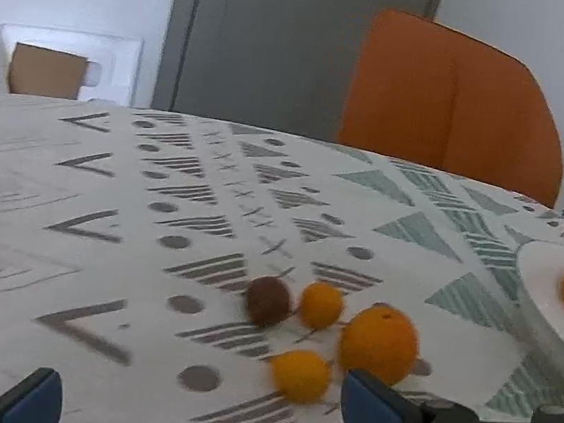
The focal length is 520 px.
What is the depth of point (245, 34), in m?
1.57
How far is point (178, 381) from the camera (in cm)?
22.3
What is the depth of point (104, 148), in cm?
39.3
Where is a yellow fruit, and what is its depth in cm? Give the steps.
Location: (301, 374)
Edge pixels: (274, 382), (330, 371)
Apparent span = sqrt((330 - 274)^2 + (382 - 371)^2) = 57 px
Physical span: about 2.6 cm
Depth = focal length * physical span / apparent span = 520 * 2.6 / 57 = 23.7 cm
